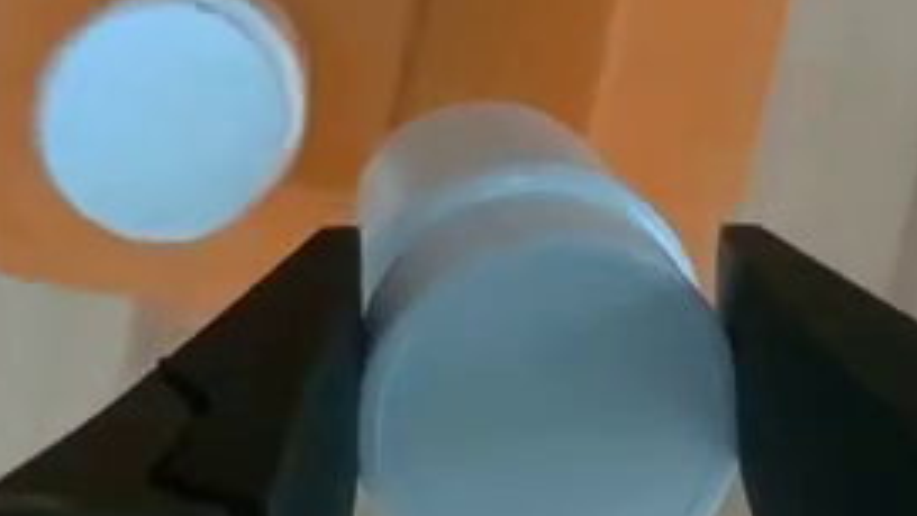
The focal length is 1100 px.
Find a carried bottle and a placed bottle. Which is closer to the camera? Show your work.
Carried bottle: at (534, 396), depth ≈ 9.2 cm
Placed bottle: at (170, 109), depth ≈ 15.7 cm
Comparison: 9.2 < 15.7
Answer: carried bottle
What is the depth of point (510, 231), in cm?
9.4
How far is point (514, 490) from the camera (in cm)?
9.4
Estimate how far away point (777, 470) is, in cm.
9.1
